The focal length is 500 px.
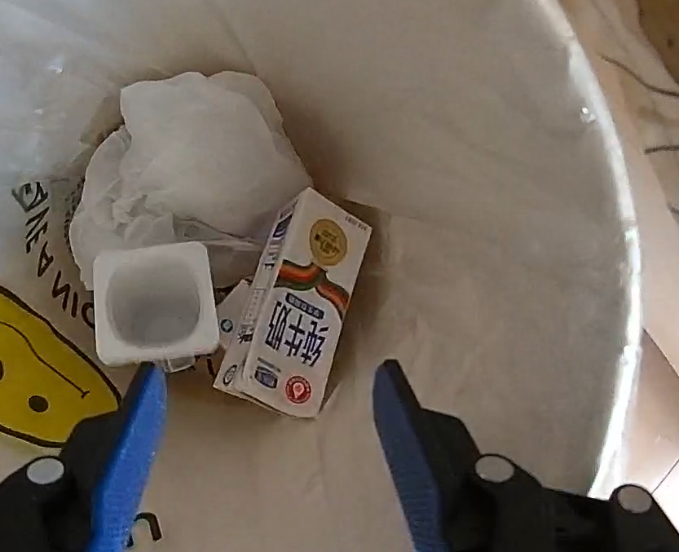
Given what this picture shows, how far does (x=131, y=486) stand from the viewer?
85mm

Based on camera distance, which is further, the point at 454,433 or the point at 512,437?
the point at 512,437

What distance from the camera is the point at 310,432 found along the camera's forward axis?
0.241 m

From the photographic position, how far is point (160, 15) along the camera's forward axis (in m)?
0.188

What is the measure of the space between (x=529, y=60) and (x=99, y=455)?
11.0cm

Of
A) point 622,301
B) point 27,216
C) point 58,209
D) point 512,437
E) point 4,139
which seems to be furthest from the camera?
point 58,209

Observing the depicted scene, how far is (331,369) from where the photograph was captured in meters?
0.269

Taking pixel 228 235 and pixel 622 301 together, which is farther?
pixel 228 235

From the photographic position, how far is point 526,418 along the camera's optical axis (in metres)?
0.110

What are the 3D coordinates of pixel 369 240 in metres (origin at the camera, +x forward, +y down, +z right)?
(0.294, -0.020, 0.018)

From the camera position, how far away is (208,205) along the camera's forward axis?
271 millimetres

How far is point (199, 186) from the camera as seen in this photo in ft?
0.866

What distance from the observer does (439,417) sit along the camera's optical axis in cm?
9.4

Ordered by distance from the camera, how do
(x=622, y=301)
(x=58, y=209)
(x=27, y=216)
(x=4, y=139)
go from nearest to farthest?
(x=622, y=301), (x=4, y=139), (x=27, y=216), (x=58, y=209)

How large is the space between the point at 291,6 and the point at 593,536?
176 mm

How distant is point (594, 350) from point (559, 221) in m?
0.028

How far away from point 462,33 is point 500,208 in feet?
0.148

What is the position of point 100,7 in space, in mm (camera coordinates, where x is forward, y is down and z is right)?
(165, -109, -94)

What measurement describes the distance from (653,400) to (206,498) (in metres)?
0.399

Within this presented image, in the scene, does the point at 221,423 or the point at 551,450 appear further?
the point at 221,423

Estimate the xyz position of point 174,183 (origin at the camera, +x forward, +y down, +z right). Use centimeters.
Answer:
(26.2, -5.1, -9.0)

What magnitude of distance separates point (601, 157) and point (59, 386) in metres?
0.247

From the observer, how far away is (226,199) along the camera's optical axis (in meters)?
0.272
